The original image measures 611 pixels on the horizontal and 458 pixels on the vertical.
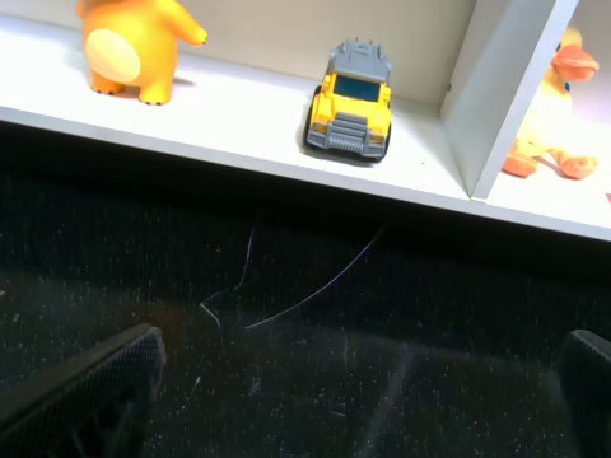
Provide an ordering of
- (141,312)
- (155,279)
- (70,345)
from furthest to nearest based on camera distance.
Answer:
(155,279)
(141,312)
(70,345)

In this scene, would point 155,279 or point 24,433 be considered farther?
point 155,279

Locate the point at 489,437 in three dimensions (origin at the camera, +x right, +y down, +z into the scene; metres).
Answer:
(0.116, 0.131, 0.249)

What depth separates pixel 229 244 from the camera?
365 millimetres

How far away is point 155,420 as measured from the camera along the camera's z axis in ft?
0.768

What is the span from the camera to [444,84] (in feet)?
1.397

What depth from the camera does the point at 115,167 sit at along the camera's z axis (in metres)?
0.431

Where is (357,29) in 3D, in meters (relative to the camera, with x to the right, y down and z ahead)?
(0.053, -0.200, 0.411)

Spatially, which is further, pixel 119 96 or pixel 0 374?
pixel 119 96

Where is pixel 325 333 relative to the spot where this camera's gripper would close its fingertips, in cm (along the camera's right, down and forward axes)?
(0.7, 4.0, 20.3)

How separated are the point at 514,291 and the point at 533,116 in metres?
0.158

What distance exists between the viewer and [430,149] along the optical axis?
0.348 meters

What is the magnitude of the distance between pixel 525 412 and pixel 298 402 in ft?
0.504

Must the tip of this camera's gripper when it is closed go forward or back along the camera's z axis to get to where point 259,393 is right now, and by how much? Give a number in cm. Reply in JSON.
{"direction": "forward", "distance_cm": 15.9}

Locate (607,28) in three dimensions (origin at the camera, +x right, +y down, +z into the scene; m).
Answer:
(0.268, -0.178, 0.343)

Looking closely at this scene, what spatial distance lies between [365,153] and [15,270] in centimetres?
26.3

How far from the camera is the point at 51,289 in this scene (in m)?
0.298

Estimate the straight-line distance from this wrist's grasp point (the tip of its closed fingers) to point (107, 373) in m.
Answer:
0.049

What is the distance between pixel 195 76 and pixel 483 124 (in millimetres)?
263

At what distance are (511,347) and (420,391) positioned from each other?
0.313ft

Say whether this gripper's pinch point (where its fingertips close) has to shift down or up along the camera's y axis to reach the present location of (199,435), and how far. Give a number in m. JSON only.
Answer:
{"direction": "down", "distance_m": 0.078}

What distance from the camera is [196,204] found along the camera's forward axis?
405mm

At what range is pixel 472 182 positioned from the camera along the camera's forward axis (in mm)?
296

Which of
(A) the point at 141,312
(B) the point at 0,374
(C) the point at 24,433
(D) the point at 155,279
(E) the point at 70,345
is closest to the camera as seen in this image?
(C) the point at 24,433

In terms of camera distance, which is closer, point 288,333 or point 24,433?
point 24,433

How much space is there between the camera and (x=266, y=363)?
27.3cm

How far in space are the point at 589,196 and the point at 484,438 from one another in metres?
0.210
